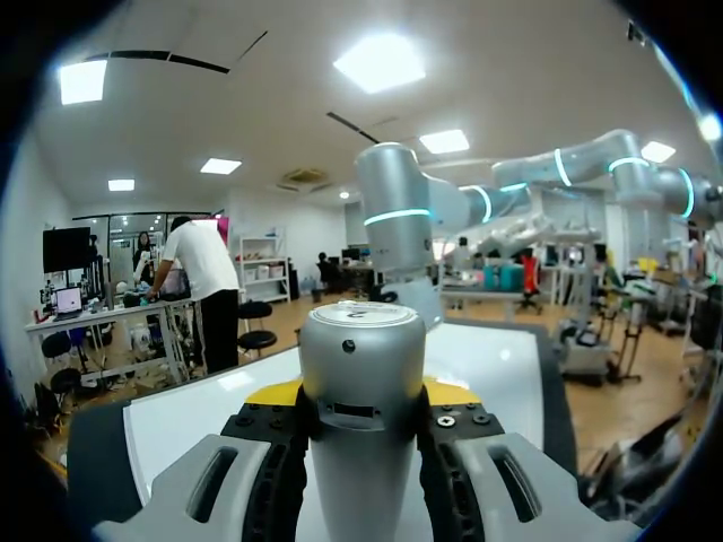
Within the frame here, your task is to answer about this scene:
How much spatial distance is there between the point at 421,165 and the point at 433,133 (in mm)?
1087

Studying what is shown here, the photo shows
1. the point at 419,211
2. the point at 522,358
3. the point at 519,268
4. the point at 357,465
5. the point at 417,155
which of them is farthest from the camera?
the point at 417,155

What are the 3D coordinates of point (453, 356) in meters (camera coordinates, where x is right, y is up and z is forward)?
(0.208, -0.186, 0.534)

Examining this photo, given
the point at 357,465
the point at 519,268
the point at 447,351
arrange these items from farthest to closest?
the point at 519,268 > the point at 447,351 > the point at 357,465

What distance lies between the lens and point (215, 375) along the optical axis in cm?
41.9

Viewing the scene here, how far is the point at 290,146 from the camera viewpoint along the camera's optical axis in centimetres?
291.6

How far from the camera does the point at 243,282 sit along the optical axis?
431.1 cm

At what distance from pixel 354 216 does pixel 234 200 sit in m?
3.036

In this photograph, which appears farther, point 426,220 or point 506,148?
point 506,148

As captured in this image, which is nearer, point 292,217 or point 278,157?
point 278,157

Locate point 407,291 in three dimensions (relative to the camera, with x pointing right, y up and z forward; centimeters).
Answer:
(5.6, -1.8, 33.7)

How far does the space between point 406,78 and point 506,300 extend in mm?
2015

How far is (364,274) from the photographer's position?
5.743 meters

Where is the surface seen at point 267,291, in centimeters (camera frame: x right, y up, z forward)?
(-222.1, -27.4, 498.4)

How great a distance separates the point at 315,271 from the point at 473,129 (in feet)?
15.664

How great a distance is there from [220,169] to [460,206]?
4221 millimetres

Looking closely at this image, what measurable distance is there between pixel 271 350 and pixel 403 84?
3078 mm

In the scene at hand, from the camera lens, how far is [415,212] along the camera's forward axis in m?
0.319

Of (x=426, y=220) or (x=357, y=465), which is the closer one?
(x=357, y=465)

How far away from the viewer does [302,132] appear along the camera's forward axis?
256.8 cm

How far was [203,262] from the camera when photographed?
1.179 meters

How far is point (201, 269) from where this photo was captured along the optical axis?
1.167 metres

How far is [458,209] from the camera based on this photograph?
1.257 feet
